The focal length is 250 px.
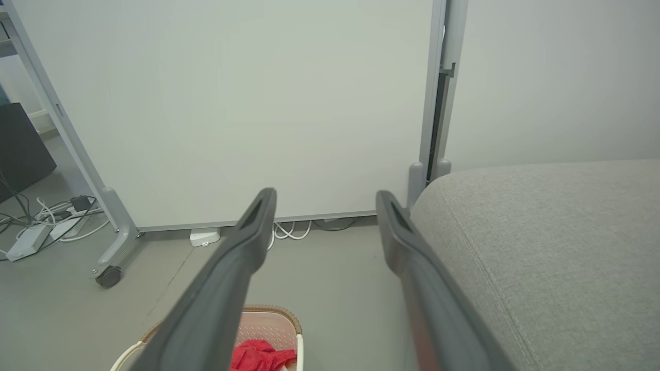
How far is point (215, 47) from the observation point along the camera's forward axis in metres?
0.568

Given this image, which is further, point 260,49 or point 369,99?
point 369,99

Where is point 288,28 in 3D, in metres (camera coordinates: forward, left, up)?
(0.552, 0.088, 0.345)

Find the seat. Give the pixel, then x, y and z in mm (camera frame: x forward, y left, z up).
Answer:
[557, 242], at (271, -257, -67)

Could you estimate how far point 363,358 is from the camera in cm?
51.1

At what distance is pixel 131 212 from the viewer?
2.638 ft

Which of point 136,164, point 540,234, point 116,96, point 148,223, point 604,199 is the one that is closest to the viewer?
point 540,234

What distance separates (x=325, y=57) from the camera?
0.582m

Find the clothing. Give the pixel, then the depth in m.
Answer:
[258, 355], 0.426 m

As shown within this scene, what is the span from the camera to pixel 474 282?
0.282 metres

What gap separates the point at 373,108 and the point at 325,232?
0.439m

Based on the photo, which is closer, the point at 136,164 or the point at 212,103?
the point at 212,103

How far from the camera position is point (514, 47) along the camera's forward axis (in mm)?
566

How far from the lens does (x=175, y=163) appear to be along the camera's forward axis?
714 mm

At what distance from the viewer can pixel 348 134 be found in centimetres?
67.6

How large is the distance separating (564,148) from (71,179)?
237.5cm

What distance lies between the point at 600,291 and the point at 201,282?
1.079ft

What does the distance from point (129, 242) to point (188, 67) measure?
23.99 inches

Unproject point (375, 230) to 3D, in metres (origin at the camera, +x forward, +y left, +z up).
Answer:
(0.844, -0.157, -0.159)
